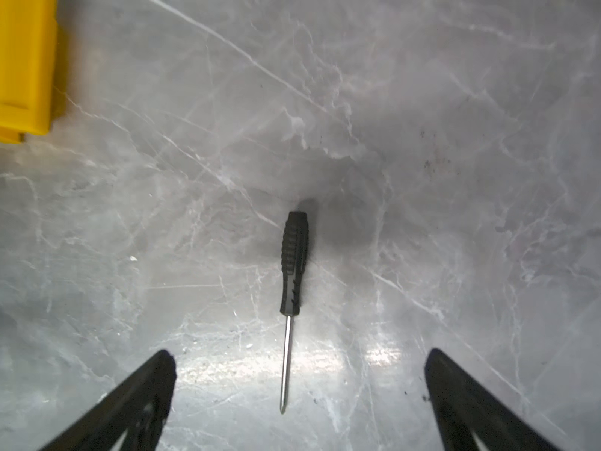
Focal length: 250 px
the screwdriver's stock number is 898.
Query: Ranking the spot at (5, 362) and the screwdriver at (294, 265) by distance from the camera, which comes out farther?
Result: The spot at (5, 362).
Query: How far does the spot at (178, 37) sit from the screwdriver at (294, 265)?
Result: ~8.4 inches.
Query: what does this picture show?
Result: a small screwdriver with a black handle lying on a grey marble-look surface, with the tips of a dark gripper at the bottom and part of something yellow in the top left.
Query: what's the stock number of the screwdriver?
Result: it's 898.
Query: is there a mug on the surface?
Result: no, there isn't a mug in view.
Query: In this photo, does the spot at (237, 395) lie less than 20 inches from the point the shot was taken from? True or false?
Result: True.
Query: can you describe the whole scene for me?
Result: a thin screwdriver with a black ridged handle lies on a glossy grey surface with white veins. part of a bright yellow object pokes in at the top left corner. two blurry dark gripper fingers come in from the bottom, one on each side of the screwdriver.
